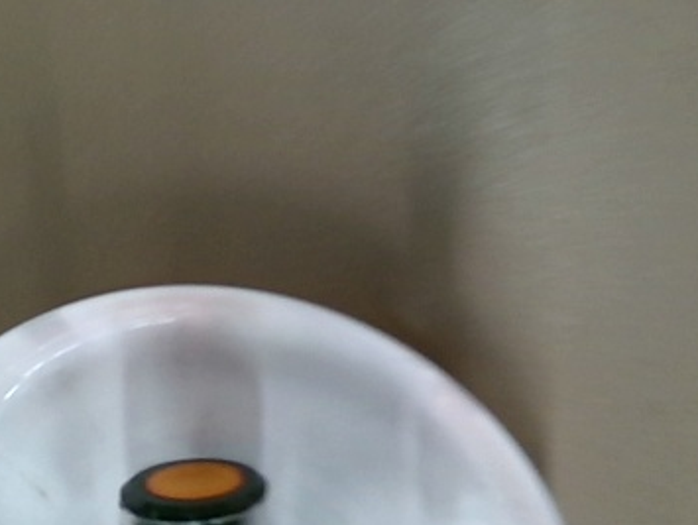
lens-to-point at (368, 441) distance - 18 centimeters
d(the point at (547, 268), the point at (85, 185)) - 11 centimeters
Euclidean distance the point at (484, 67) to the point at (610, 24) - 3 centimeters
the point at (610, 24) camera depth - 18 centimeters
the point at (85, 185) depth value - 19 centimeters
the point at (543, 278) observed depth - 19 centimeters
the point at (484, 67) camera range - 18 centimeters
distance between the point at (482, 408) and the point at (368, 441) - 3 centimeters
